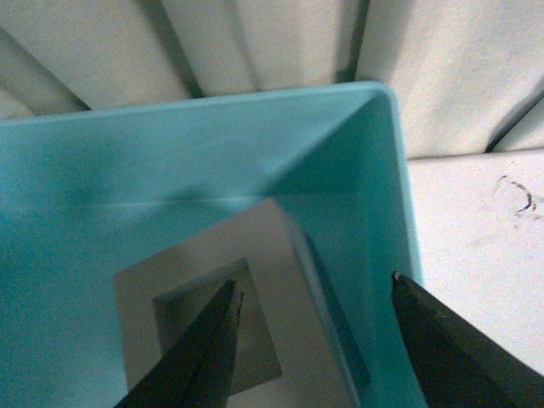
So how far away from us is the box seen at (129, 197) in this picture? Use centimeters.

around 26.6 centimeters

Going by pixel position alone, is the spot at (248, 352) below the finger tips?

yes

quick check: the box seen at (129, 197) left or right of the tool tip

left

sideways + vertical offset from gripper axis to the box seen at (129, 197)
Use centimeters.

left: 12.1 centimeters; down: 5.6 centimeters

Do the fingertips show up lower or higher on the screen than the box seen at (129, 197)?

lower

